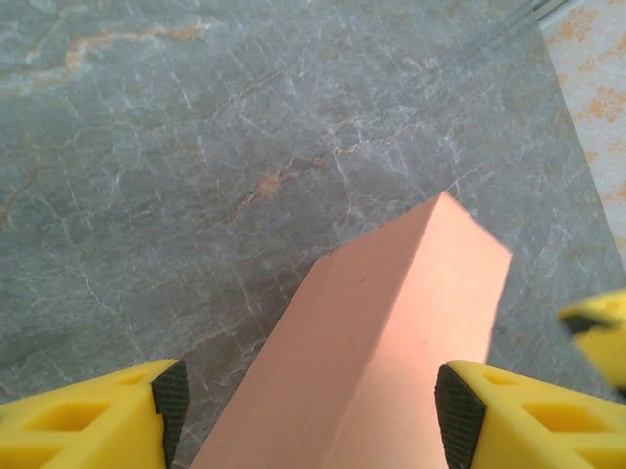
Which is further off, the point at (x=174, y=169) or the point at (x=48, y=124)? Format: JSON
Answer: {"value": "point at (x=174, y=169)"}
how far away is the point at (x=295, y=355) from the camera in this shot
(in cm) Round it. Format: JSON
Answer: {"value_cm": 15}
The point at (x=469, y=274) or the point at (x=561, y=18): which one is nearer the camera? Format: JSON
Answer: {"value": "point at (x=469, y=274)"}
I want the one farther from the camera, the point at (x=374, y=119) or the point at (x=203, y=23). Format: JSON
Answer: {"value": "point at (x=374, y=119)"}
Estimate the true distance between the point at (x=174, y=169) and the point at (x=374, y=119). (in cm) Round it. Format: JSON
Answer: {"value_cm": 17}
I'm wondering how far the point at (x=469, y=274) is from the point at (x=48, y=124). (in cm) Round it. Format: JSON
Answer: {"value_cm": 19}
